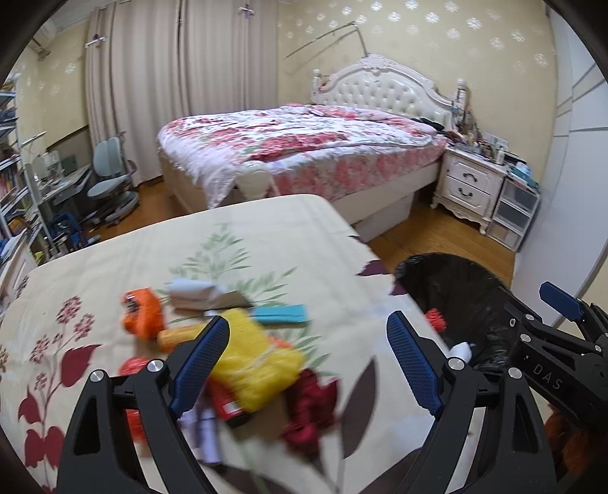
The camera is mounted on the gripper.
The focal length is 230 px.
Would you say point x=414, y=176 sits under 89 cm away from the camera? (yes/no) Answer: No.
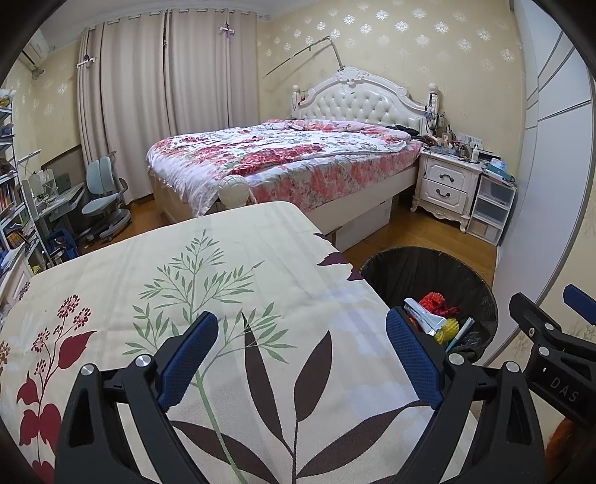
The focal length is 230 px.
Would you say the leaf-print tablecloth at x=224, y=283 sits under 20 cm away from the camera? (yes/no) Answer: No.
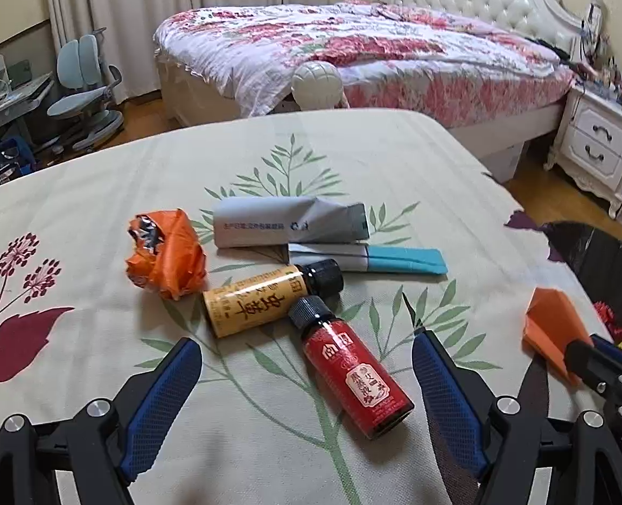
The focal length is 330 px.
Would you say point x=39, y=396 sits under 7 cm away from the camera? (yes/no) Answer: No.
